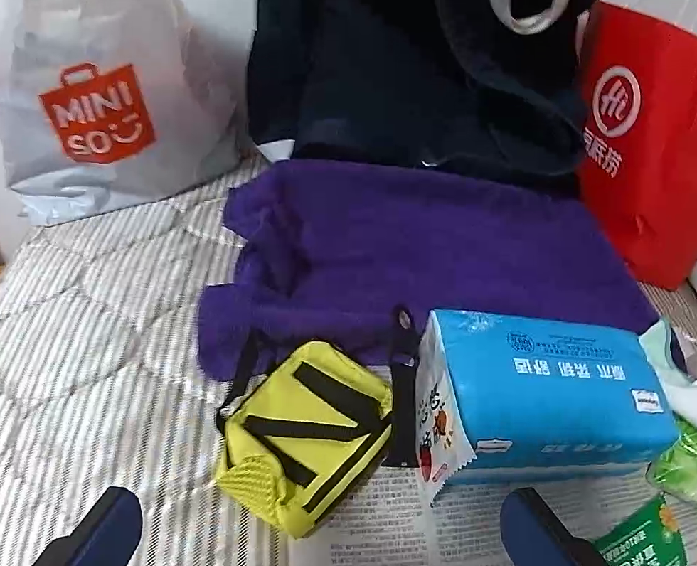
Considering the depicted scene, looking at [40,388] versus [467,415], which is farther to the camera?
[40,388]

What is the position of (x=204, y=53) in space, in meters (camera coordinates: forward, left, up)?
(0.375, 0.135, 0.234)

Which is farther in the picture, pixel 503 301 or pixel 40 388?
pixel 503 301

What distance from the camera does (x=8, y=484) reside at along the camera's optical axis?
0.183 m

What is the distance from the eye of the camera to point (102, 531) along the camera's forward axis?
7.2cm

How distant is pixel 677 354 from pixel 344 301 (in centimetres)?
29.1

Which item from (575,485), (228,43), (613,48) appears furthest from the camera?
(228,43)

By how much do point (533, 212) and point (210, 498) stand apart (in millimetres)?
397

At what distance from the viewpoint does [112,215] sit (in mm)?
389

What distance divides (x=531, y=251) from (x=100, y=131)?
39.9 cm

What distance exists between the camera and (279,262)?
0.301 m

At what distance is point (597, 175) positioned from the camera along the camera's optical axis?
43.0 cm

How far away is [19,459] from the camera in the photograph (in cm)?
19.7

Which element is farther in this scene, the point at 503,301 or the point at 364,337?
the point at 503,301

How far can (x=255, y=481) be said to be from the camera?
7.43 inches

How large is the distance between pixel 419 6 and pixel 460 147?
0.163 metres

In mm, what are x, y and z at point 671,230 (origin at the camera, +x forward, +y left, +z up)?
(357, -329, 72)

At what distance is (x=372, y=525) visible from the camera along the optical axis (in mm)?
199

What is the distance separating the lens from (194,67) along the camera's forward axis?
0.349 meters

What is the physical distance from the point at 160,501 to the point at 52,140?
0.319m

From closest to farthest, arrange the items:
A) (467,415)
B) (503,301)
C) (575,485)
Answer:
1. (467,415)
2. (575,485)
3. (503,301)

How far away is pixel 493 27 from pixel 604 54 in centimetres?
16.5

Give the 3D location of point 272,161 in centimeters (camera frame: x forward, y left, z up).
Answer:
(43.6, 7.6, 12.8)
